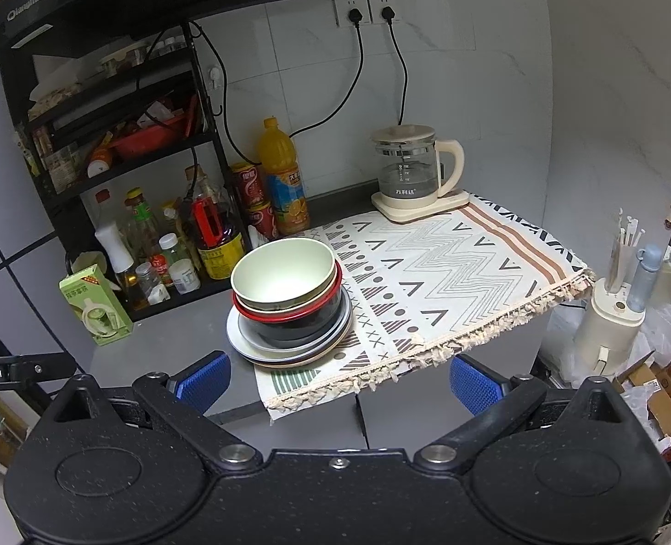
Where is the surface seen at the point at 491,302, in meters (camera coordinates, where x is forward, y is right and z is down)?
(0.512, 0.252, 0.048)

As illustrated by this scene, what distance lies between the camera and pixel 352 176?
2.789 ft

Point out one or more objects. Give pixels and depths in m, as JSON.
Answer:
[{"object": "plates", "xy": [290, 353], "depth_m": 0.448}, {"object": "tilted bowls", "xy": [285, 274], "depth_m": 0.507}]

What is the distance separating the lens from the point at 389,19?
63.3 cm

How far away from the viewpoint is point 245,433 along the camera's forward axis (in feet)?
1.397

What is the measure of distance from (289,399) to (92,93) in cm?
62.0

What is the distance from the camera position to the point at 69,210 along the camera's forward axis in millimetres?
595

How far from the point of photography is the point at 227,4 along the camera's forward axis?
49.1cm

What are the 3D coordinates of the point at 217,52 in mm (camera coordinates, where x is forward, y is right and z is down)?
(581, -249, -464)

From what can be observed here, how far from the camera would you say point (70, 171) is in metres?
0.500

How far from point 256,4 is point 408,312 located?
2.255ft

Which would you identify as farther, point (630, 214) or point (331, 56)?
point (630, 214)

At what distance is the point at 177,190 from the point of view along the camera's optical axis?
68.8cm

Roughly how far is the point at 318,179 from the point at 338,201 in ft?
0.248

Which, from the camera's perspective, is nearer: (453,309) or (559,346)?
(453,309)

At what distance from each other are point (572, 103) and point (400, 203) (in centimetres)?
78.3

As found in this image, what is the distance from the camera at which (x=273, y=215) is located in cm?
76.7

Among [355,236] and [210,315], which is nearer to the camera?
[210,315]
